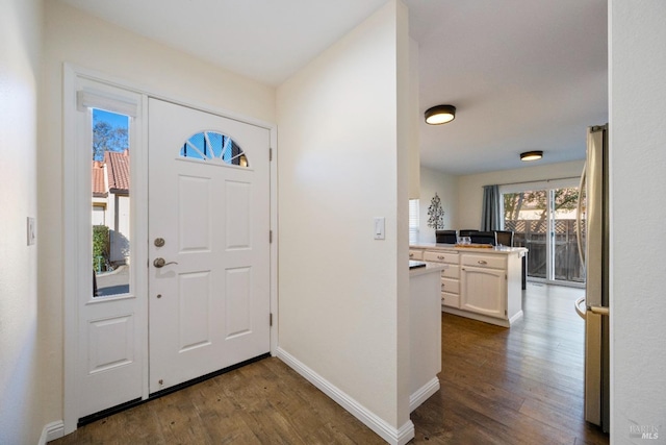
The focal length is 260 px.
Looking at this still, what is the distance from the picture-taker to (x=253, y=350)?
2.30 meters

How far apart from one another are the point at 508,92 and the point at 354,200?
6.82ft

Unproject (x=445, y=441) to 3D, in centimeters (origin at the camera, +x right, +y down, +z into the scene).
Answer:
(63, 122, 147)

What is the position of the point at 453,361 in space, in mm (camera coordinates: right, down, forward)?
(1073, 1235, 2361)

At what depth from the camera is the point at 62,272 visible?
4.93 ft

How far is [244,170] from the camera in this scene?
2242 millimetres

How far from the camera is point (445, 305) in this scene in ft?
12.1

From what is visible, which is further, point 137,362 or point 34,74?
point 137,362

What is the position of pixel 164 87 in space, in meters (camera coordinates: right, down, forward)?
(-1.20, -0.96, 1.88)

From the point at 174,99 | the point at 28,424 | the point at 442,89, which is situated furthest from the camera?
the point at 442,89

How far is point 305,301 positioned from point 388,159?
1300 millimetres

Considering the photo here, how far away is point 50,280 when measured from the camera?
4.81 feet

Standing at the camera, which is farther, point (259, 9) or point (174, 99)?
point (174, 99)

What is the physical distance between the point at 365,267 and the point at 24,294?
1.62 meters

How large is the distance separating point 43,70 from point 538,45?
3090 mm

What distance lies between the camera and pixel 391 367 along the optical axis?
1.49 m

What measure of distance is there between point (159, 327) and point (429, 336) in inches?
74.8

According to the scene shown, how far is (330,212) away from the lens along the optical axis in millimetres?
1900

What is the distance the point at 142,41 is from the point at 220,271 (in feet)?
5.57

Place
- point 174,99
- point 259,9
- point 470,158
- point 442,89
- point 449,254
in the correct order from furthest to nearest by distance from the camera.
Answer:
point 470,158, point 449,254, point 442,89, point 174,99, point 259,9

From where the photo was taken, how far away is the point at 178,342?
75.9 inches

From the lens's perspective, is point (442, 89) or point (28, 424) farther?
point (442, 89)

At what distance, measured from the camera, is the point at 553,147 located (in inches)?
171
